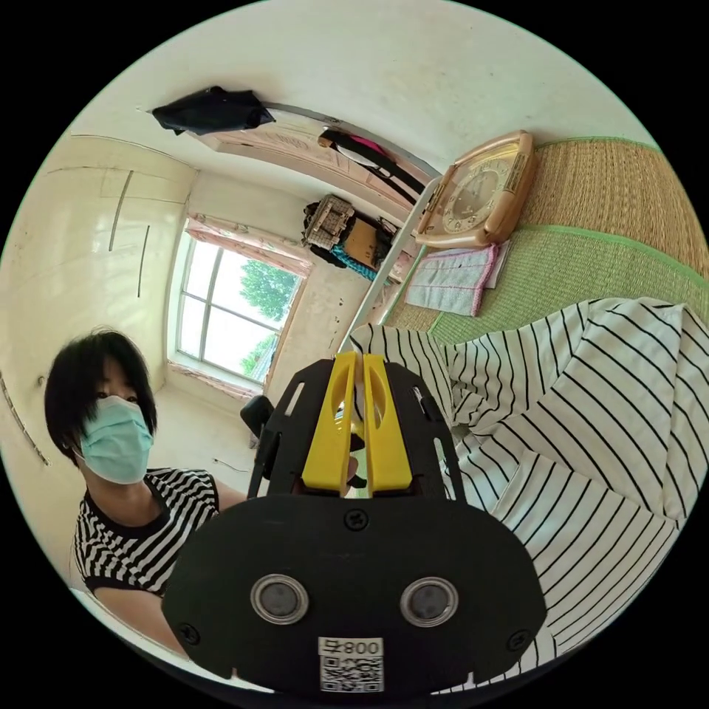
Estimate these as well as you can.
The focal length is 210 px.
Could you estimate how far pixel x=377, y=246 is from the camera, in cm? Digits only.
179.7
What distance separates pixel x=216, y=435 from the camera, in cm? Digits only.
298.9
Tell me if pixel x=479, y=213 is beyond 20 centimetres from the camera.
yep
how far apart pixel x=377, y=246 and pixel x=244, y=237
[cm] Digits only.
172.3
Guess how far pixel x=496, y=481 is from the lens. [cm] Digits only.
20.2
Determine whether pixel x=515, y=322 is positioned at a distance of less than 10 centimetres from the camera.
nope
